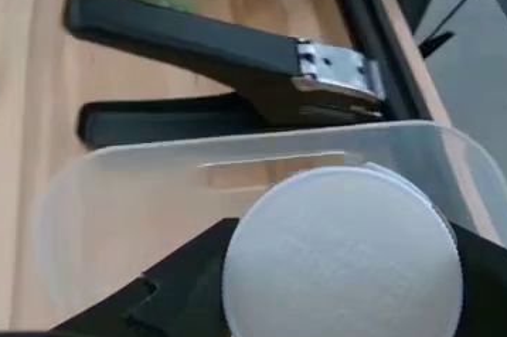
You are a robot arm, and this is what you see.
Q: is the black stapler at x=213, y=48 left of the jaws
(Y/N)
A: Y
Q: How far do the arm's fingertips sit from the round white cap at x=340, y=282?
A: Distance is 0.026 metres.
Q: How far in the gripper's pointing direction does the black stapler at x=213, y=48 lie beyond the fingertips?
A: Approximately 0.080 metres.
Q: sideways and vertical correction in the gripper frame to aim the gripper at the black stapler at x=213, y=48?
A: The gripper should go 0.043 metres to the left and 0.033 metres up.
